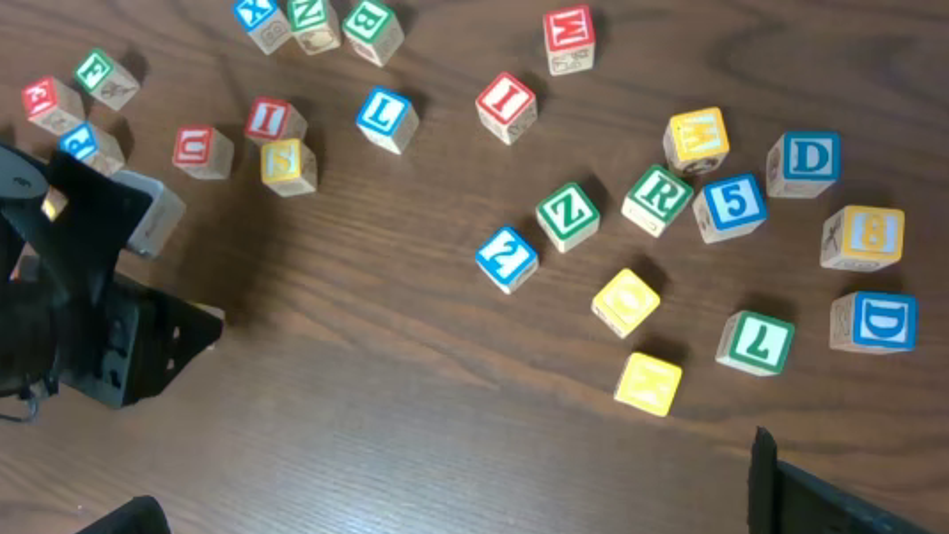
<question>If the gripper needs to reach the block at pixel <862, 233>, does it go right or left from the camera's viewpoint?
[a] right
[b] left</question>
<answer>[a]</answer>
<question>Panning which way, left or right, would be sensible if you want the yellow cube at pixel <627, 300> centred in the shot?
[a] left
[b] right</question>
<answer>[b]</answer>
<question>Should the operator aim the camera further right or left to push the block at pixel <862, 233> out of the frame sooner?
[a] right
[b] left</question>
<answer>[b]</answer>
